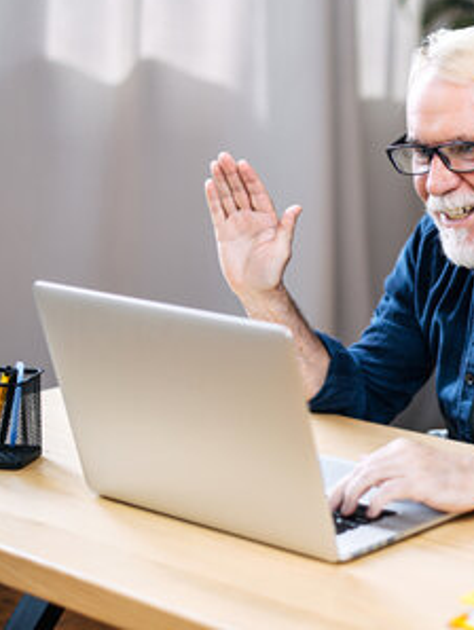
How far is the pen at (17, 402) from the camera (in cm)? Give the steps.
Opposite edges: (21, 361), (13, 444)
Real size across the view ~ 9.9 cm
Size in pixels = sqrt((21 - 13)**2 + (444 - 361)**2) = 83 px
Focal length ~ 1430 px
Distance from the camera = focal length * real size / size in pixels = 1430 * 9.9 / 83 = 170.6 cm
